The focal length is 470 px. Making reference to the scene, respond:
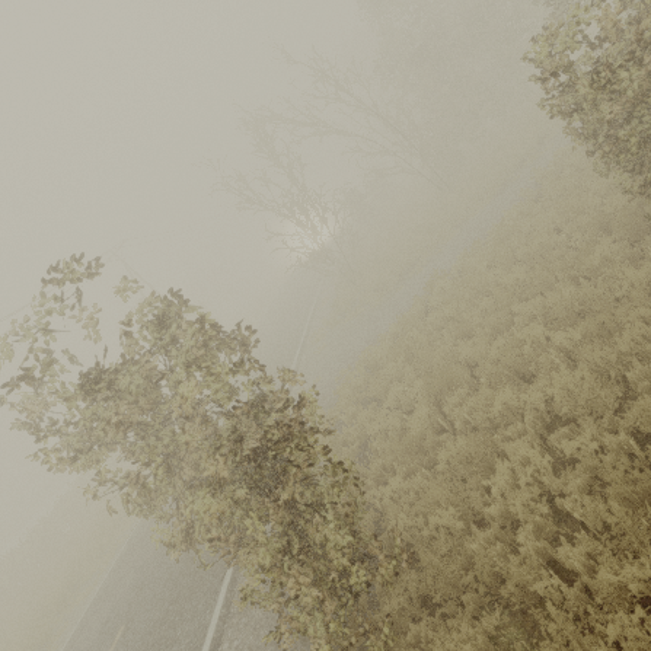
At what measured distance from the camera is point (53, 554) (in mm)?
23828

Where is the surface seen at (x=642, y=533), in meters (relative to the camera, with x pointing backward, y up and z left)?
(-4.90, -2.07, -3.20)

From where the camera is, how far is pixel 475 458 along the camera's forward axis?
708 cm

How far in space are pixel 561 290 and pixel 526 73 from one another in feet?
65.3

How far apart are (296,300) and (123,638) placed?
2180 cm

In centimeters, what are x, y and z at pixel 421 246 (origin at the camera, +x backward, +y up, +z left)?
(-1994, 346, -417)

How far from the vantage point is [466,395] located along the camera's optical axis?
9398 mm

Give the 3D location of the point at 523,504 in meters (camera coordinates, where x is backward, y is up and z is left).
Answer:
(-6.36, -2.33, -2.61)

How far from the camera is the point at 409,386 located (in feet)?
35.7

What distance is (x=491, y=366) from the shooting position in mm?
8624

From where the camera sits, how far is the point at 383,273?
63.6 feet

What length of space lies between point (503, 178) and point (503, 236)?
7572 millimetres

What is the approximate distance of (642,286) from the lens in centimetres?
689

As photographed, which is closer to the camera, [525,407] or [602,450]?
[602,450]

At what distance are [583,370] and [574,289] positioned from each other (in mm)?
2702

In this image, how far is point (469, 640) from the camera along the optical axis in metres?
5.44

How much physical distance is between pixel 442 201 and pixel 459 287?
11.7 meters

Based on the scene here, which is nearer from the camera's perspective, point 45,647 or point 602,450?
point 602,450

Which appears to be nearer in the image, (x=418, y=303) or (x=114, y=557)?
(x=418, y=303)

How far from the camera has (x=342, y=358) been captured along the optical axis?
52.2 ft

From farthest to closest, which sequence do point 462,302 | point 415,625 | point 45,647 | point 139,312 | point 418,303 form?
point 45,647 → point 418,303 → point 462,302 → point 139,312 → point 415,625

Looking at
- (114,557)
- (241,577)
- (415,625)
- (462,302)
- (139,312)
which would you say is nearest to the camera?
(415,625)
